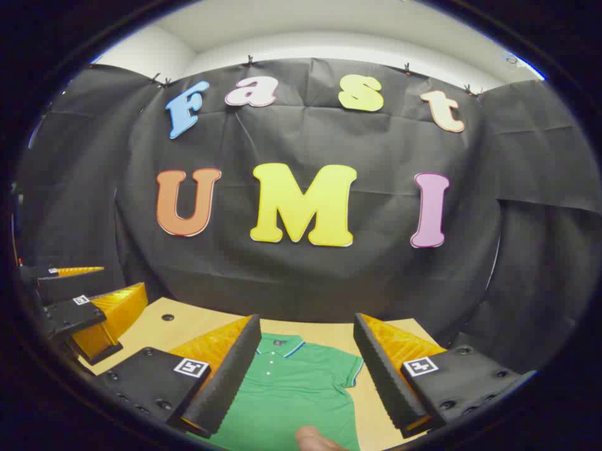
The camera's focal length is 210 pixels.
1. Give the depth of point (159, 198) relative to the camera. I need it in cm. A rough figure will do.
66
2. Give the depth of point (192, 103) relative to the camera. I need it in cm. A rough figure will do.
65
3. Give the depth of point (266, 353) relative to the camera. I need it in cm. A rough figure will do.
47
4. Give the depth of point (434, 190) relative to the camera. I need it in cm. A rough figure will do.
63
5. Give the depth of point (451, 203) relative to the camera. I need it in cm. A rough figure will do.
63
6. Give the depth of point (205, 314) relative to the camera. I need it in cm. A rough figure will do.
65
